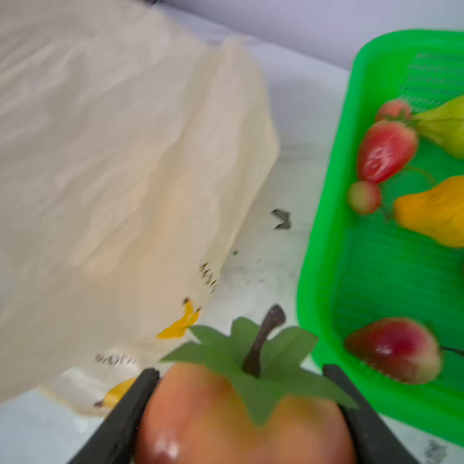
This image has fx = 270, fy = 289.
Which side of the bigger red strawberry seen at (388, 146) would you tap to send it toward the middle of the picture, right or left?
right

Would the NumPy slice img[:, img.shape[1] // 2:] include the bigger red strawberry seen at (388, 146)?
yes

